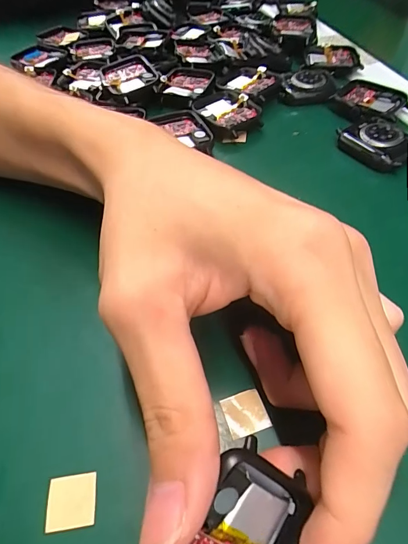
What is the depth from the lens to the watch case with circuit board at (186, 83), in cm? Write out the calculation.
Opposite edges: (160, 78), (211, 85)
Real span parallel to the image plane ≈ 3.9 cm
Span in pixels = sqrt((211 - 160)^2 + (85 - 78)^2) = 51 px
Focal length ≈ 370 px
Distance = focal length * real span / span in pixels = 370 * 3.9 / 51 = 28.3 cm
